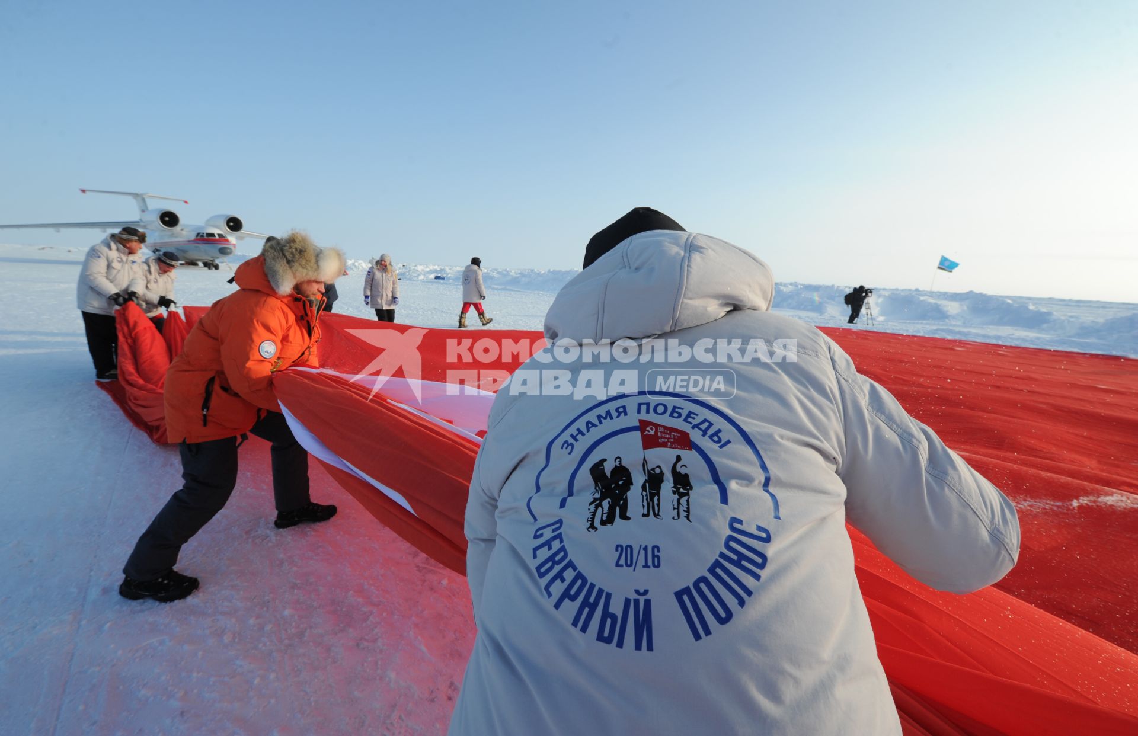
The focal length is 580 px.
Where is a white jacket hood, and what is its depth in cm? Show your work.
Location: (659, 287)
Endpoints: (545, 316), (768, 266)
Span in pixels = √((768 - 545)² + (316 - 266)²) = 229 px
Actual span ≈ 45.0 cm
Depth = focal length · actual span / span in pixels = 580 · 45.0 / 229 = 114.0 cm
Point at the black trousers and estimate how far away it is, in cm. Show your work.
Location: (216, 492)
Endpoints: (123, 569), (294, 437)
Span in pixels = √((294 - 123)² + (569 - 437)²) = 216 px
Actual span ≈ 79.1 cm
Depth = focal length · actual span / span in pixels = 580 · 79.1 / 216 = 212.4 cm
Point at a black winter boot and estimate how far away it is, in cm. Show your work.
Location: (159, 587)
Endpoints: (118, 591), (197, 585)
Span in pixels = √((197 - 118)² + (591 - 585)²) = 79 px
Actual span ≈ 27.6 cm
Depth = focal length · actual span / span in pixels = 580 · 27.6 / 79 = 202.6 cm
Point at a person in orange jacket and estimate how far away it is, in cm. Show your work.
Location: (238, 405)
Endpoints: (163, 600), (303, 234)
Span in pixels = √((303 - 163)² + (600 - 234)²) = 392 px
Actual span ≈ 150.1 cm
Depth = focal length · actual span / span in pixels = 580 · 150.1 / 392 = 222.1 cm
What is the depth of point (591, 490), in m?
1.040
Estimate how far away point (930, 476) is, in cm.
115.8
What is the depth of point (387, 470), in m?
2.081
